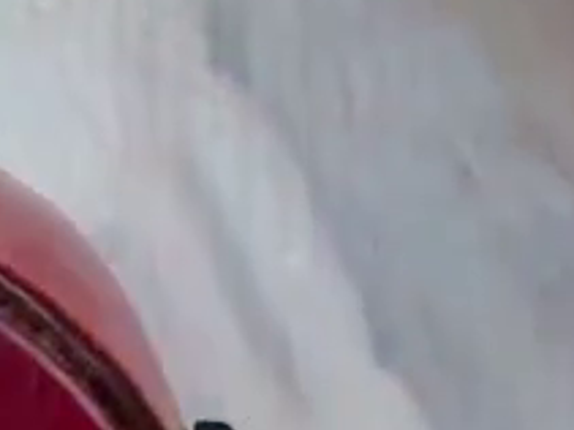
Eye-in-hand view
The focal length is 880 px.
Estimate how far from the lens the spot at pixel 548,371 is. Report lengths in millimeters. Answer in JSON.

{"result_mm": 266}

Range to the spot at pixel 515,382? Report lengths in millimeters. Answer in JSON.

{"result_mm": 265}

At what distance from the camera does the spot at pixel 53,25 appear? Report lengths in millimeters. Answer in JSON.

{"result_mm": 299}

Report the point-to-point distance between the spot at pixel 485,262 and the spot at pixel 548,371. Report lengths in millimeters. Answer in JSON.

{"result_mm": 35}

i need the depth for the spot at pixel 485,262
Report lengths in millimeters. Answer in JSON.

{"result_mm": 275}

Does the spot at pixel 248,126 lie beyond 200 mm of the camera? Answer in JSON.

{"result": true}

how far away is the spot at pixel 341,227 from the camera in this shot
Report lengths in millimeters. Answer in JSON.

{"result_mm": 279}

